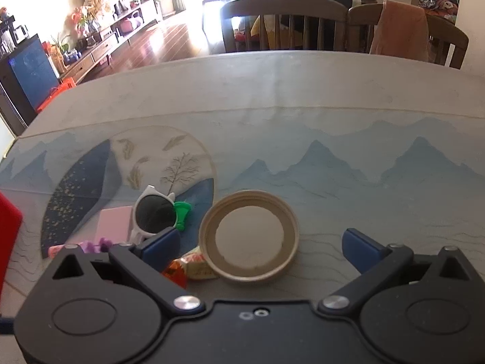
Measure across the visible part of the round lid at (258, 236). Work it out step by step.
Physical span ≈ 7.6 cm
Opposite edges: (199, 236), (298, 236)
Apparent span = 298 − 199 = 99 px
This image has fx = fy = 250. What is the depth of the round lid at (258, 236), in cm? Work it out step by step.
Distance = focal length × physical span ÷ apparent span = 250 × 7.6 ÷ 99 = 19.2 cm
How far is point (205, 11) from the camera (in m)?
2.710
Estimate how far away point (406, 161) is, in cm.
24.6
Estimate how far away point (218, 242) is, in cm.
18.7
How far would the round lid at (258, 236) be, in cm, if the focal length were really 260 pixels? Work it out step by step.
Distance = focal length × physical span ÷ apparent span = 260 × 7.6 ÷ 99 = 20.0 cm
